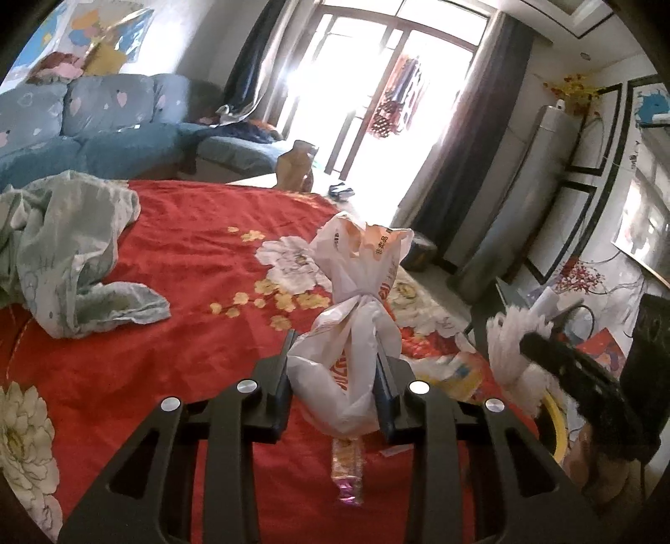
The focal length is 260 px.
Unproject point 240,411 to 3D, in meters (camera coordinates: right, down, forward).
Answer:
(-0.028, 0.041, 0.065)

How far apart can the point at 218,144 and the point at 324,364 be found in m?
1.968

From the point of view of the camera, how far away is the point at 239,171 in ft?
5.161

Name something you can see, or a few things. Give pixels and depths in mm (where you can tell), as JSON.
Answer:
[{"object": "snack wrapper", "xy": [348, 469], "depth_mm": 153}, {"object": "red flowered cloth", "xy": [201, 268], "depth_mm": 301}, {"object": "crumpled pale green cloth", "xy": [63, 243]}, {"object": "brown paper bag", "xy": [297, 165], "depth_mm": 972}]

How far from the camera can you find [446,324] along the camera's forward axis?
39.6cm

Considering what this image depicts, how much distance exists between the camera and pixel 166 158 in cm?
144.2

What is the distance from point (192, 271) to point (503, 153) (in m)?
2.252

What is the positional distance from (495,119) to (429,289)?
4.961ft

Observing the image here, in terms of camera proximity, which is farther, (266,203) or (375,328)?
(266,203)

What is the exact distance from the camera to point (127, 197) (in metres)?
0.302

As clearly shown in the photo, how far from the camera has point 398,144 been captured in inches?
103.76

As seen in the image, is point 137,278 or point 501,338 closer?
point 501,338

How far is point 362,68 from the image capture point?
6.285 feet

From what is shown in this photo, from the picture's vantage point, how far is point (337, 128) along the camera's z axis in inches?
90.36

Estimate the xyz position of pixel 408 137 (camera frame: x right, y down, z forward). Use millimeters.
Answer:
(842, -1557, 2542)

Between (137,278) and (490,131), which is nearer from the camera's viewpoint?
(137,278)

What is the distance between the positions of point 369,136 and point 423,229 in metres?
1.419

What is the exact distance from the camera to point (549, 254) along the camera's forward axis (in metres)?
1.340
